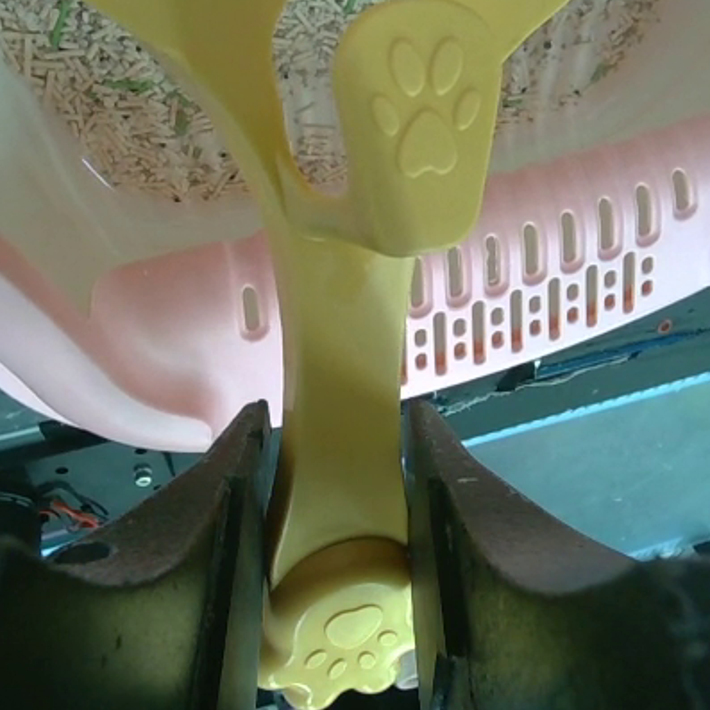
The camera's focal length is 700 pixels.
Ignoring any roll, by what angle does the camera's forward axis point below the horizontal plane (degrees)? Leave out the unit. 37
